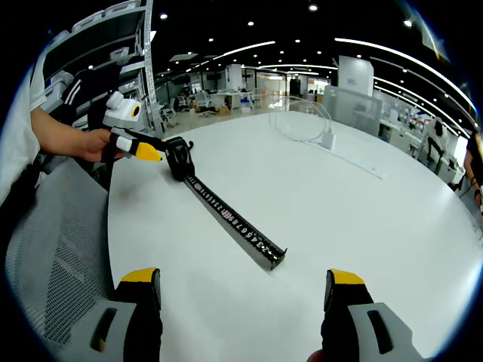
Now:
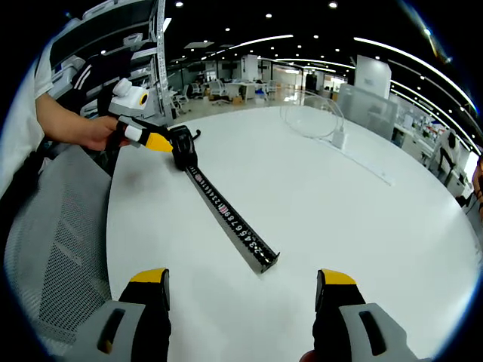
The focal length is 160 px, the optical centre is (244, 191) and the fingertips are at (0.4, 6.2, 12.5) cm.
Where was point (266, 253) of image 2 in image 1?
[274, 250]
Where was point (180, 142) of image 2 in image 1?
[177, 152]
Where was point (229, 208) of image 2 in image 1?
[233, 213]
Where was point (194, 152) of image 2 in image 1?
[191, 162]
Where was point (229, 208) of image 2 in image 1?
[232, 213]
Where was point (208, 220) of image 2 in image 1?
[211, 225]
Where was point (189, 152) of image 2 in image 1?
[186, 162]
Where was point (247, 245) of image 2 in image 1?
[255, 245]
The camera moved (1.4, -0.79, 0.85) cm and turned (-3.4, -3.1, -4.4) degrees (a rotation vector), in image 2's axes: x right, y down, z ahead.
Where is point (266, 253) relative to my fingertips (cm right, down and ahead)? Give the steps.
Match in image 1: (274, 250)
Lens distortion: small
Corrected for the turn = (274, 250) rotated by (3.4, 3.1, 4.4) degrees = (278, 242)
Disparity in x = 278 - 266 = 12 px
Pixels from centre = 278 - 244 = 34 px
Depth = (focal length * move right - pixels from centre * move ahead) / disparity = (160 * 1.4 - 34 * 0.85) / 12 = (224 - 28.9) / 12 = 195.1 / 12 = 16.3 cm
Right of the camera ~ 2.5 cm
Down from the camera ~ 6.6 cm
From the fingertips = (right, down, depth) - fingertips = (2.5, 6.6, 16.3) - (0.4, 6.2, 12.5) = (2.1, 0.4, 3.8) cm
Between the fingers? no
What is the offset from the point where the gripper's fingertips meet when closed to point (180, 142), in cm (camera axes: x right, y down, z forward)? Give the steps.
Match in image 1: (177, 152)
Lens distortion: small
Corrected for the turn = (177, 152) rotated by (3.4, 3.1, 4.4) degrees = (189, 138)
Disparity in x = 189 - 180 = 9 px, too small to triangulate
Depth by eye ~ 29.2 cm
Right of the camera ~ -12.7 cm
Down from the camera ~ -10.0 cm
From the fingertips = (right, down, depth) - fingertips = (-12.7, -10.0, 29.2) - (0.4, 6.2, 12.5) = (-13.1, -16.2, 16.7) cm
Between the fingers? no
